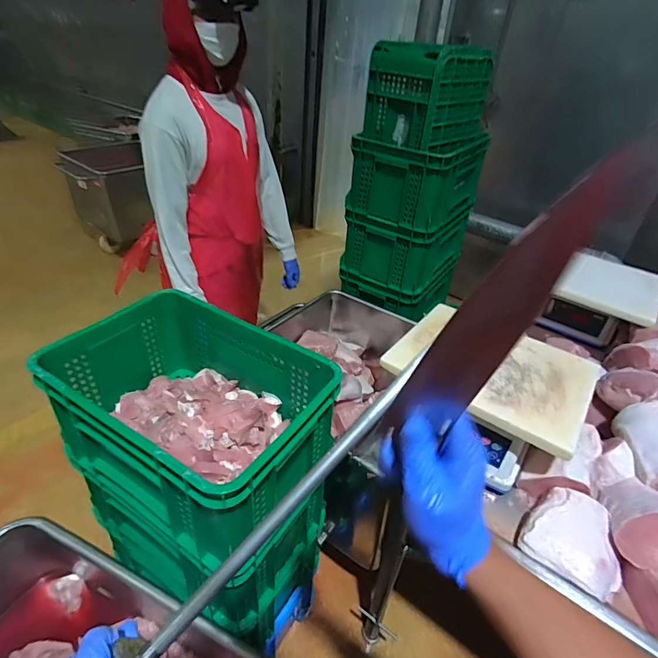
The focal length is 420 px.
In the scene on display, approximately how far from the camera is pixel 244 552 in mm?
278

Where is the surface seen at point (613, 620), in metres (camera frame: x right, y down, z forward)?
(0.436, 0.447, 0.639)

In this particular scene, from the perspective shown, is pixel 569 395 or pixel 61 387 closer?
pixel 61 387

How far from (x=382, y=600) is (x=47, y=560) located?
35.87 inches

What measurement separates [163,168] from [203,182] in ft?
0.418

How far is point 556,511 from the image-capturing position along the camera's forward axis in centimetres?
74.2

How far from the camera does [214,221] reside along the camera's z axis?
1353 millimetres

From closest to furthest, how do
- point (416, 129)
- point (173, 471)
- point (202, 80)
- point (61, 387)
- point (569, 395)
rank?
point (173, 471) → point (61, 387) → point (569, 395) → point (202, 80) → point (416, 129)

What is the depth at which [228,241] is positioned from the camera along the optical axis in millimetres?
1409

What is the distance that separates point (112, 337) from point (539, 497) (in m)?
0.955

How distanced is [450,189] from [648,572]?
1157mm

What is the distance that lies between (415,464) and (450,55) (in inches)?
52.54

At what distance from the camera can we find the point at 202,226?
1.338 m

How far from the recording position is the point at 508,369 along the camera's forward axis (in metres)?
0.883

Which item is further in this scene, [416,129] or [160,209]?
[416,129]

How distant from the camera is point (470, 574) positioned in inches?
12.82

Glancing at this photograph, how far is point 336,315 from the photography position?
1771mm

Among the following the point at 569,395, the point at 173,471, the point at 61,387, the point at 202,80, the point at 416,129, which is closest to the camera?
the point at 173,471

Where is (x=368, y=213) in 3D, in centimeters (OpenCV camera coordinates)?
(14.9, -43.3, 156.8)

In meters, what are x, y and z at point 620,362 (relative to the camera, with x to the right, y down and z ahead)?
(0.723, 0.084, 1.033)

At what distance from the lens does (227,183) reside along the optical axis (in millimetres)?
1309

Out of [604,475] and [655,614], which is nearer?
[655,614]

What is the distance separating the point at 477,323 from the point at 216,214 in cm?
125.5
